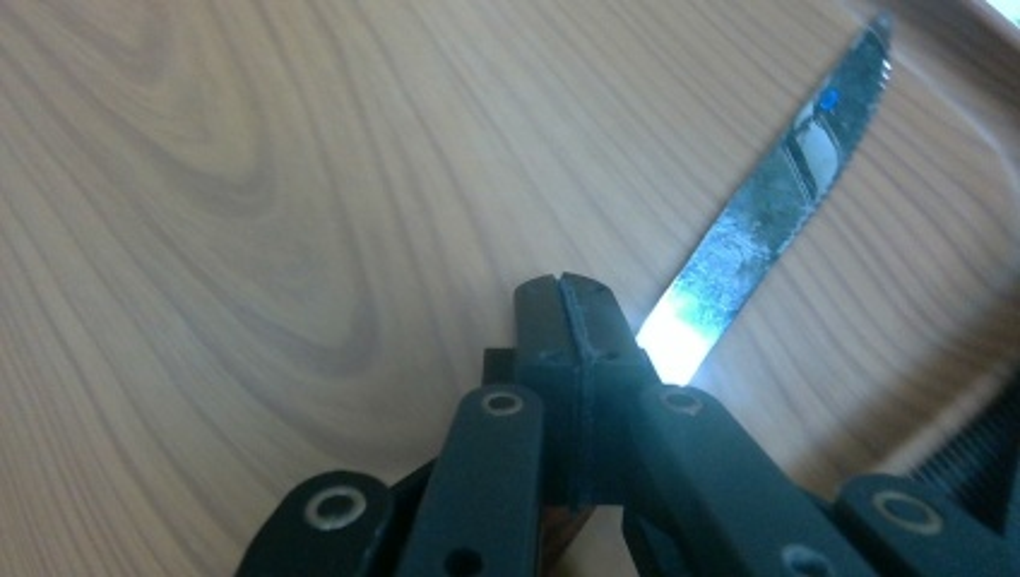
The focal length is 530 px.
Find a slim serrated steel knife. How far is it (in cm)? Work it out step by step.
Location: (778, 198)
Endpoints: (748, 179), (804, 220)
Span in pixels = sqrt((804 - 748)^2 + (220 - 179)^2) = 69 px
Real span ≈ 1.5 cm
Distance = focal length * real span / span in pixels = 530 * 1.5 / 69 = 11.5 cm
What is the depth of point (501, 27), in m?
0.12
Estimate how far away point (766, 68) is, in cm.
11.8
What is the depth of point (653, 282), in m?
0.11
